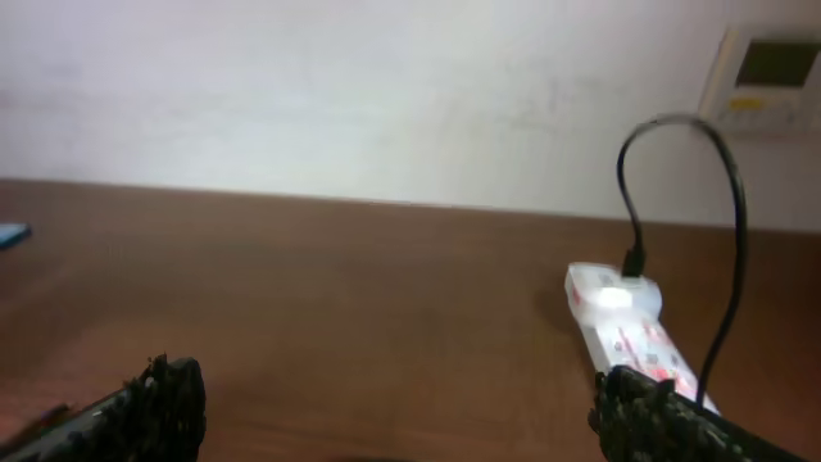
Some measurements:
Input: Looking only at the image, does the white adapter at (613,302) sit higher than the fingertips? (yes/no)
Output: yes
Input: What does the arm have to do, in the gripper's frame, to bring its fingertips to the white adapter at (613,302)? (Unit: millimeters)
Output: right 169 millimeters, down 125 millimeters and forward 216 millimeters
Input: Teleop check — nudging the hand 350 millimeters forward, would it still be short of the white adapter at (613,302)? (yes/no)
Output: no
